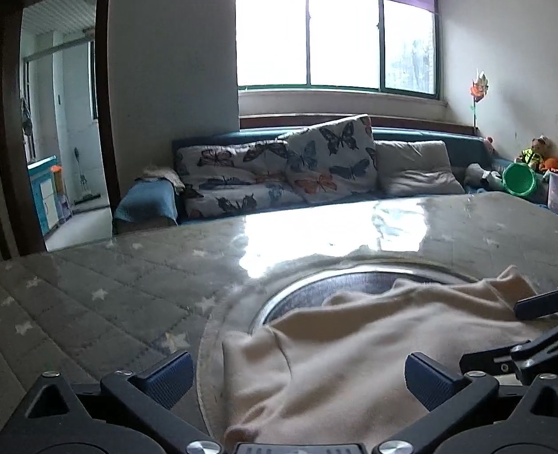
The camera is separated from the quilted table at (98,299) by 0.32 metres.
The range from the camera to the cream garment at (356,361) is 0.20 metres.
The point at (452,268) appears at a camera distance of 0.35 metres.
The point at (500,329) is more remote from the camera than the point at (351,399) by 0.05 metres.
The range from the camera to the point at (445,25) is 2.47 metres.
